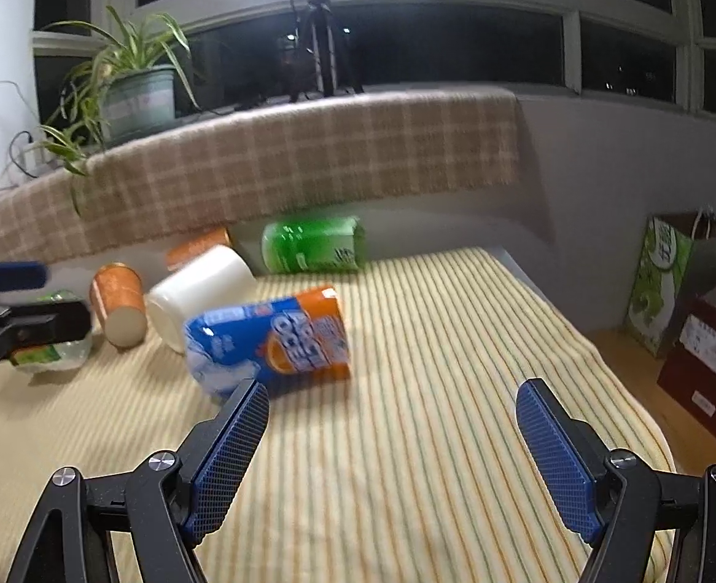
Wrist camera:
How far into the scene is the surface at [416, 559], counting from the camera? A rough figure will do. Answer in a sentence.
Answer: The distance between the lens and the surface at [416, 559] is 156 millimeters.
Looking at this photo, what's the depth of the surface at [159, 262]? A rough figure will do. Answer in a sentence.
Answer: The photo places the surface at [159, 262] at a depth of 469 millimeters.
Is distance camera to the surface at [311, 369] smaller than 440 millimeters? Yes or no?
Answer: yes
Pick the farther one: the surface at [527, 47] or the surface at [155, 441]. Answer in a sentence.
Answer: Of the surface at [527, 47] and the surface at [155, 441], the one with the larger depth is the surface at [527, 47].
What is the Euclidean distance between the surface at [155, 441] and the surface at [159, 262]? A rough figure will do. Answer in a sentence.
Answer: Taking depth into account, the surface at [155, 441] and the surface at [159, 262] are 301 millimeters apart.
